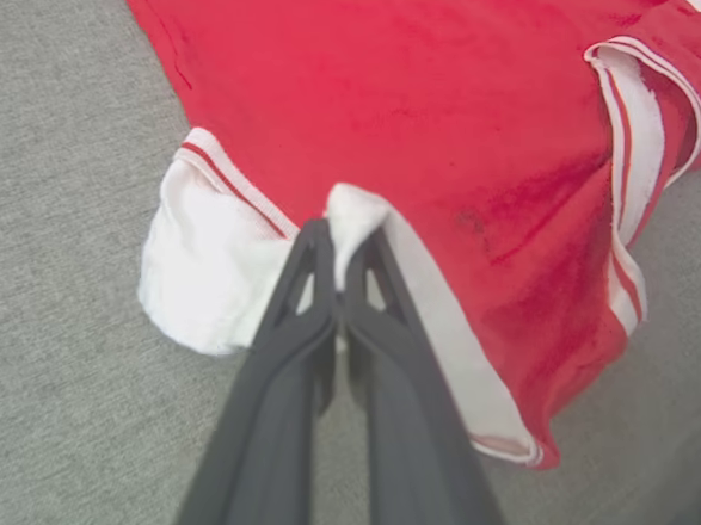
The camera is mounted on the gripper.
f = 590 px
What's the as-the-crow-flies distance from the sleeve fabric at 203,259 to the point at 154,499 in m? 0.073 meters
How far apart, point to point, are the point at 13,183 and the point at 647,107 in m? 0.262 meters
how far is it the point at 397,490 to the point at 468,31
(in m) 0.264 meters
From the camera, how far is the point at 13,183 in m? 0.211 meters
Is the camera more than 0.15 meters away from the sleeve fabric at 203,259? Yes
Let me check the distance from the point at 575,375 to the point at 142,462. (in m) 0.149 meters
